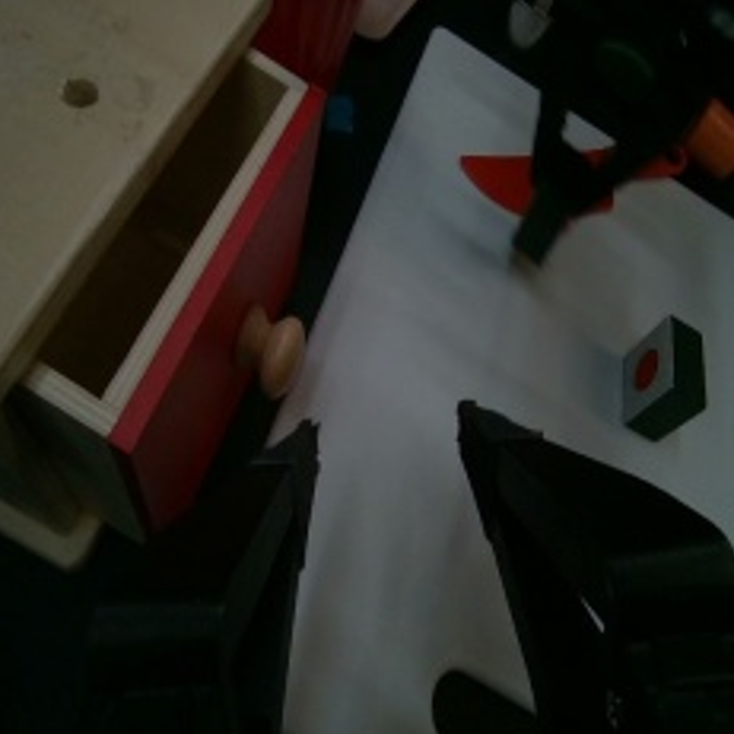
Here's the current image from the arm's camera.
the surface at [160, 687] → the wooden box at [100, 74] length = 4.4 inches
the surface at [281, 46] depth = 8.3 inches
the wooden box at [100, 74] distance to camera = 4.9 inches
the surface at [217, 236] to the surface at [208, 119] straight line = 2.6 inches
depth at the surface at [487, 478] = 4.9 inches
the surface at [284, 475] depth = 4.3 inches
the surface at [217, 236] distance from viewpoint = 5.1 inches
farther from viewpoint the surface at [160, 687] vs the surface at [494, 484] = the surface at [494, 484]
